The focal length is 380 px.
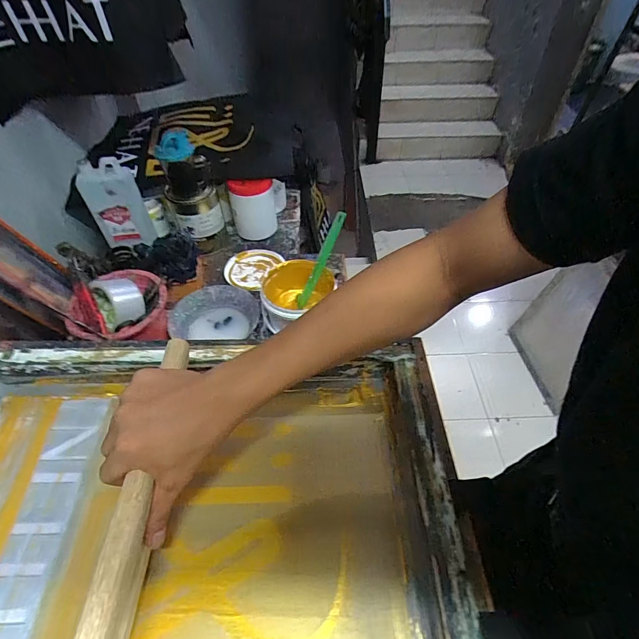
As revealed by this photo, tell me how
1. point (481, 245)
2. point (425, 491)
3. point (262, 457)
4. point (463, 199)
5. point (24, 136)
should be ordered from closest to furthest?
1. point (481, 245)
2. point (425, 491)
3. point (262, 457)
4. point (24, 136)
5. point (463, 199)

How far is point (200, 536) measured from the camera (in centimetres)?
36.8

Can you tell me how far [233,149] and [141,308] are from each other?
0.495m

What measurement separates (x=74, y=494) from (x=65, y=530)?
3.4cm

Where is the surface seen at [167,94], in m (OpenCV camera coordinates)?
(-0.383, -0.566, 0.951)

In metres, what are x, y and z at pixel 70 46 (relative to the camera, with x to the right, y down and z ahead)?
(-0.449, -0.494, 0.684)

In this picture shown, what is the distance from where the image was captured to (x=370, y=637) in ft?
1.048

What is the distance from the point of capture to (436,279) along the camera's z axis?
1.075 feet

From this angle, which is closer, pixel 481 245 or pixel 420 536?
pixel 481 245

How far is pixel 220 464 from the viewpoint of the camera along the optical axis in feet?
1.358

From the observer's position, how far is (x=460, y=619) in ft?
0.981

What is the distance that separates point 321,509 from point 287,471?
53 mm

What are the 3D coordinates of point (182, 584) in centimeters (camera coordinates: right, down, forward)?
(-12.5, 24.1, 34.4)

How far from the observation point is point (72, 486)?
0.396 metres

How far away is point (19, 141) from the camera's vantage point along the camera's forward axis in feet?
2.389

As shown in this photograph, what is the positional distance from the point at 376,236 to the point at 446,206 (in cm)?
59.9

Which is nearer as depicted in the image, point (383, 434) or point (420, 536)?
point (420, 536)

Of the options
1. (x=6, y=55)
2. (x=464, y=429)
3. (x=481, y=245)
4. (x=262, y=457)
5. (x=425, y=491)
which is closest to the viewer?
(x=481, y=245)

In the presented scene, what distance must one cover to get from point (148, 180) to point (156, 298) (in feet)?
1.475

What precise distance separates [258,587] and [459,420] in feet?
4.237

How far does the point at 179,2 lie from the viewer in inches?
36.14

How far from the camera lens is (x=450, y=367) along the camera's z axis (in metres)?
1.583

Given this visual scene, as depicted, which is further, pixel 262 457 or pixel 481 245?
pixel 262 457
